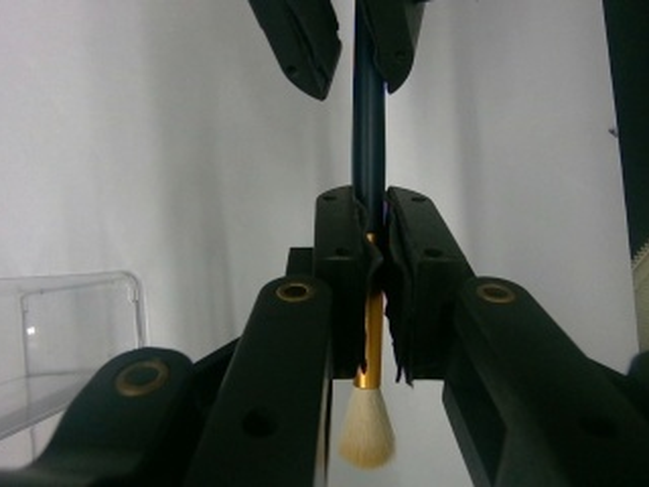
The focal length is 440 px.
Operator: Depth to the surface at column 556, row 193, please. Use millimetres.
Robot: Roughly 163 millimetres.
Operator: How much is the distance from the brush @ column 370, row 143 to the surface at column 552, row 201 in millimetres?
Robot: About 96 millimetres.
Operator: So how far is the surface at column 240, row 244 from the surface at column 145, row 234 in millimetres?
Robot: I get 43 millimetres.
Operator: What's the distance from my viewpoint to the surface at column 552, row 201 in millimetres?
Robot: Its depth is about 163 millimetres.
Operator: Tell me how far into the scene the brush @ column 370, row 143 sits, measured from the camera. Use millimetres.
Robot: Around 104 millimetres.
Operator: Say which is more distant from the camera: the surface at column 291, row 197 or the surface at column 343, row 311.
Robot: The surface at column 291, row 197, it's more distant.
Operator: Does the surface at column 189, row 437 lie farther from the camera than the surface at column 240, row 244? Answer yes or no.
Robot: No
